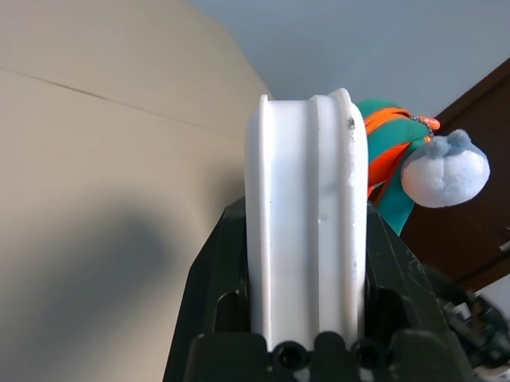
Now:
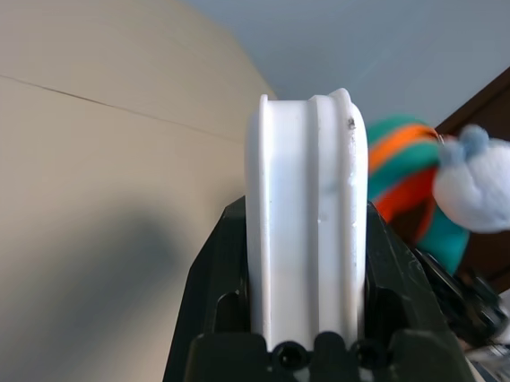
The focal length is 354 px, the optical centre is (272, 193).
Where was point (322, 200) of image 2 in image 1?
moved
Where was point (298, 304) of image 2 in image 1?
moved
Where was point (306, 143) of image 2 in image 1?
moved
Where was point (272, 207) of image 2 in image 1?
moved
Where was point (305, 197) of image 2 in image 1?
moved
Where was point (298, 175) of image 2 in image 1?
moved
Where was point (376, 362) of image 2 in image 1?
on the gripper
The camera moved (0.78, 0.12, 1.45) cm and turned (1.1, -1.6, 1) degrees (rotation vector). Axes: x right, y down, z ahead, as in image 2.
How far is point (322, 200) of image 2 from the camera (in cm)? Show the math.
Same point in image 1: it moved, so can't triangulate
Depth by eye ≈ 8.2 cm
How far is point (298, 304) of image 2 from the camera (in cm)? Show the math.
Same point in image 1: it moved, so can't triangulate
Depth by eye ≈ 8.3 cm
